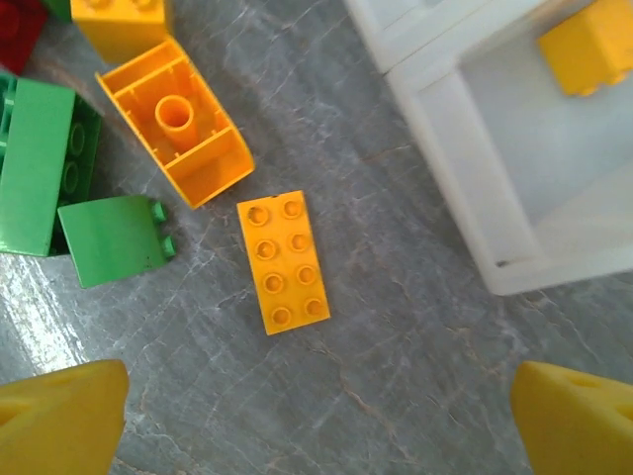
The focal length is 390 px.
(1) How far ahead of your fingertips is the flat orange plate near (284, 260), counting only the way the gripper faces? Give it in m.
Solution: 0.090
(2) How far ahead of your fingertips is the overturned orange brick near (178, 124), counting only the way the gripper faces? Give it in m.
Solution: 0.086
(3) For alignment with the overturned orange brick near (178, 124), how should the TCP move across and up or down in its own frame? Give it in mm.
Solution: 56 to the left / 45 up
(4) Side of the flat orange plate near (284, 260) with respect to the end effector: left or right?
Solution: left
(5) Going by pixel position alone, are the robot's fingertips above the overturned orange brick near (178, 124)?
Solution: no
